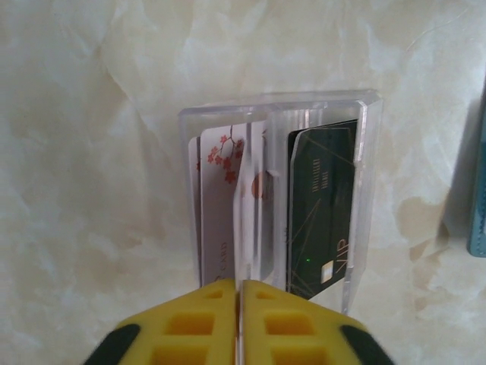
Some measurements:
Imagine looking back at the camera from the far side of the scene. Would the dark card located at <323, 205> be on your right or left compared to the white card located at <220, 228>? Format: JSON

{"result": "left"}

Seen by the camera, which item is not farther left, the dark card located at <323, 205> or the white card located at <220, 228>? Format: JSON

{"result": "the dark card"}

